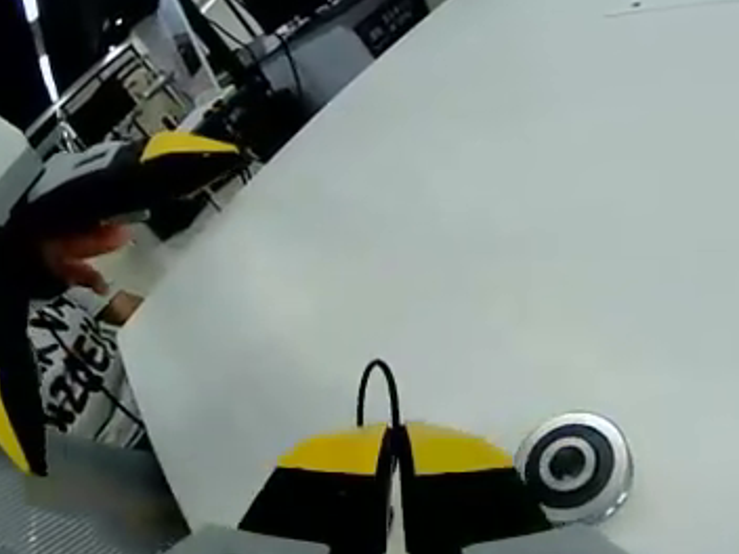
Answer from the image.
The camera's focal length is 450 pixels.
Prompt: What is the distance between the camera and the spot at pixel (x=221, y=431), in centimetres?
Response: 28.0

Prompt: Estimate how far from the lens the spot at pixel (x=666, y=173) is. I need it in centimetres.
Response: 20.0

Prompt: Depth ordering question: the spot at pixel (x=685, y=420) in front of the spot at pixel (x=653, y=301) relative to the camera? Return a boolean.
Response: True

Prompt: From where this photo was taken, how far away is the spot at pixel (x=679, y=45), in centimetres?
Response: 25.7

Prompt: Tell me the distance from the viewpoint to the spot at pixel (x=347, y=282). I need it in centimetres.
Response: 31.3

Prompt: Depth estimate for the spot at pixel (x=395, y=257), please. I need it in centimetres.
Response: 29.9

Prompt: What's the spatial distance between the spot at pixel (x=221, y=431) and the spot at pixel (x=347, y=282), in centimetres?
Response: 13.8

